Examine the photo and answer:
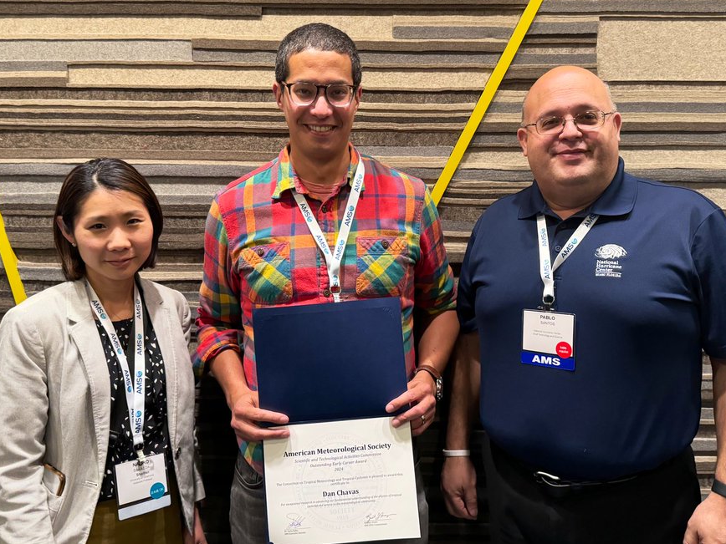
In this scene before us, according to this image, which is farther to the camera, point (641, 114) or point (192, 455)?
point (641, 114)

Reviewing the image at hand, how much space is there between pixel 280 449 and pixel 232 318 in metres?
0.45

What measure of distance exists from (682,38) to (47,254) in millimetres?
2288

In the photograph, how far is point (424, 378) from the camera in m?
1.53

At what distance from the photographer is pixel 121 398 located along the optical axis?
1.45m

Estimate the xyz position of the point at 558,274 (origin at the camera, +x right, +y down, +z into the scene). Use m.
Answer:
(0.48, 0.01, 1.44)

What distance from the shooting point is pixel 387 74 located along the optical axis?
1998 millimetres

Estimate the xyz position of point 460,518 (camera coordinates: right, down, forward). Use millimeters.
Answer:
(344, 874, 2049)

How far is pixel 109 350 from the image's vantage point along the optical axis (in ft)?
4.79

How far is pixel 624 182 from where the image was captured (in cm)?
148

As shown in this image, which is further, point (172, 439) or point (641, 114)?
point (641, 114)

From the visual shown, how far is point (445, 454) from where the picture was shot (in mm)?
1746

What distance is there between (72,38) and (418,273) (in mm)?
1417

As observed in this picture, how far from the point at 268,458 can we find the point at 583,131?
1091mm

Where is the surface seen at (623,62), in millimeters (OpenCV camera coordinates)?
(878, -707, 2013)

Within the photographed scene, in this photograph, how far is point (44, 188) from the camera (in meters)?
1.98

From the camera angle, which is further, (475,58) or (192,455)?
(475,58)

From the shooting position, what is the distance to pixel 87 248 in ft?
4.64

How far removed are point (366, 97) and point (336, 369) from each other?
103 centimetres

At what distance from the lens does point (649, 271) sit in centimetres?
136

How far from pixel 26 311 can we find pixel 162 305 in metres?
0.33
